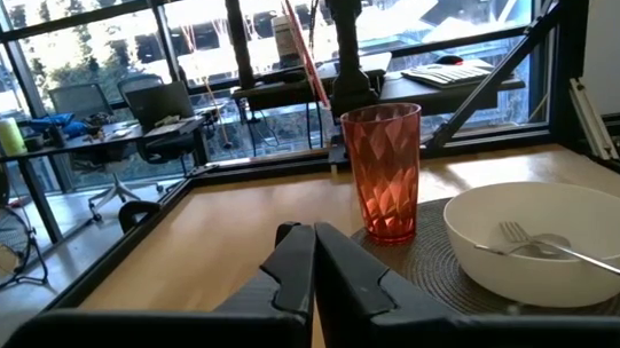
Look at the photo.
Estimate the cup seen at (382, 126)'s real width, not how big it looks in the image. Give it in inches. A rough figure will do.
3 in
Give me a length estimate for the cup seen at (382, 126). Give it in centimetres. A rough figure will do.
18 cm
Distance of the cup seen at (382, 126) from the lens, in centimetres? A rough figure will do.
41 cm
